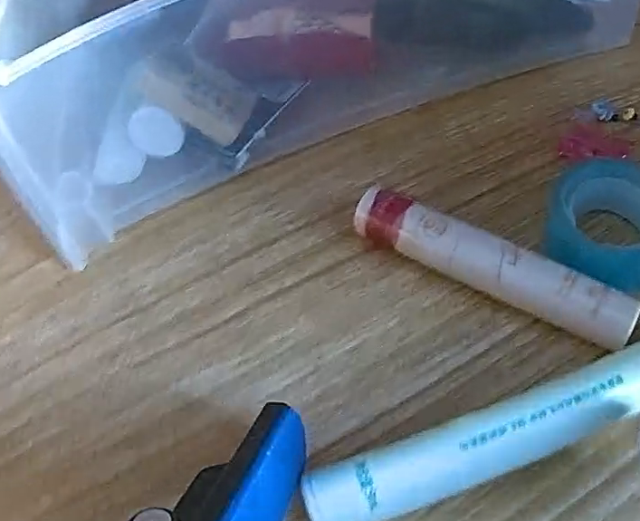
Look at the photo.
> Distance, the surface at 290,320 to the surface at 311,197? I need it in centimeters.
4.7 cm
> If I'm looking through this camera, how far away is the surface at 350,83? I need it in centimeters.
18.4 cm
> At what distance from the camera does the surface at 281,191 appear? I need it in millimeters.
189 mm
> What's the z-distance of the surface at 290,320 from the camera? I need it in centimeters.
15.7 cm
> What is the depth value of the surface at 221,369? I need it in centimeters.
15.1 cm
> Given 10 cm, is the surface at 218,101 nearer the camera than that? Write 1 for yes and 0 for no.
0
